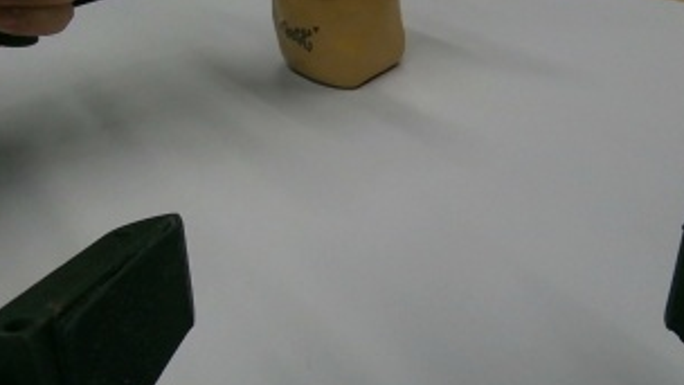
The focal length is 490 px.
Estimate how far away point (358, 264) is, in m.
0.198
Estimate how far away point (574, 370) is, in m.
0.157
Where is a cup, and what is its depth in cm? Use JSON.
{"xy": [338, 12], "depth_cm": 27.0}
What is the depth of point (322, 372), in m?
0.165
